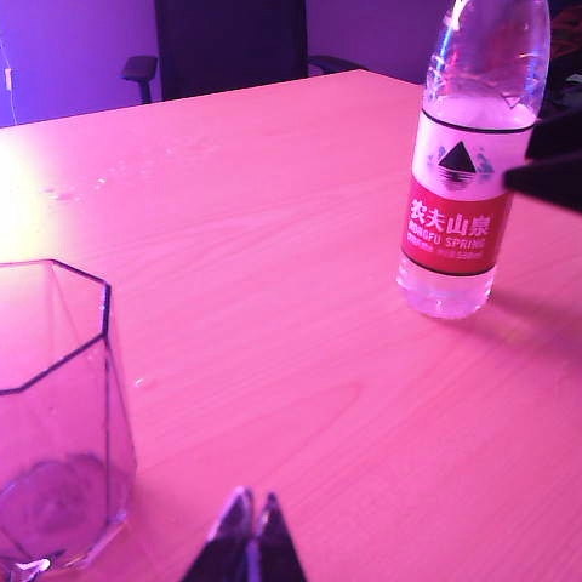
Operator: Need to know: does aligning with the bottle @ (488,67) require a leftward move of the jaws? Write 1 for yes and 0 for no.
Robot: 0
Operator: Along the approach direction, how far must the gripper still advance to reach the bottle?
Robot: 22.5 centimetres
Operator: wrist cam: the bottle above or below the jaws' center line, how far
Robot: up: 4.5 centimetres
